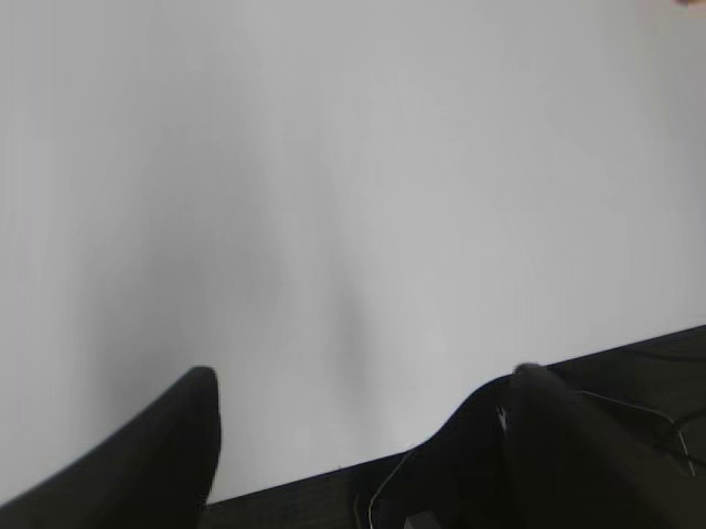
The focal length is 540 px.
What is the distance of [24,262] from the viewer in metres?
0.289

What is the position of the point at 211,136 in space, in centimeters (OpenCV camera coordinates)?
(-8.0, -6.2, 30.6)

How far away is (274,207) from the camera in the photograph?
299 millimetres

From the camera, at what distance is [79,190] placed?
29.8 cm

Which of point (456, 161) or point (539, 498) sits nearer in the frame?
point (539, 498)

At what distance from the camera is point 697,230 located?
304 millimetres

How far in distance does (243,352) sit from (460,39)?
0.717ft

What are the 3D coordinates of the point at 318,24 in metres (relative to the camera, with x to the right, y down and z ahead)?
(-0.021, -0.131, 0.321)

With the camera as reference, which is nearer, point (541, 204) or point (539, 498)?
point (539, 498)

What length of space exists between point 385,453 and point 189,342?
0.381ft

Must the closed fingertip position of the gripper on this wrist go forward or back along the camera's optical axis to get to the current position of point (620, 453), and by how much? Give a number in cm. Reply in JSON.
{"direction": "back", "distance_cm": 3.7}

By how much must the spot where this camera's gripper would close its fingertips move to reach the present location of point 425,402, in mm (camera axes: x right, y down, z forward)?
(35, 46, 162)

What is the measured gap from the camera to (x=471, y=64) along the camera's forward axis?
32.0cm

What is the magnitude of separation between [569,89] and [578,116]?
17mm

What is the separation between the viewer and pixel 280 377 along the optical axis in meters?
0.282

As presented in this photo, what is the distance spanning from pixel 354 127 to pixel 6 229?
19.6 centimetres

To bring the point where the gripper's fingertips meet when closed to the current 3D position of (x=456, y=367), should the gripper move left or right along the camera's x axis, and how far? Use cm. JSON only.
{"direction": "right", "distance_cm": 5.1}

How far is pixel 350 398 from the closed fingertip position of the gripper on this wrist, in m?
0.167

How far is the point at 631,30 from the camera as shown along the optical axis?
327mm

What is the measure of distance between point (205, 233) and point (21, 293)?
0.099 m

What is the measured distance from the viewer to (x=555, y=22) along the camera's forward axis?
327 millimetres

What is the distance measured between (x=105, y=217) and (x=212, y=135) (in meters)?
0.073

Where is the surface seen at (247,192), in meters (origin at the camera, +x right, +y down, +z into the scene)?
(-0.058, -0.030, 0.301)

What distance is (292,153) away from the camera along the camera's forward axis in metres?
0.306
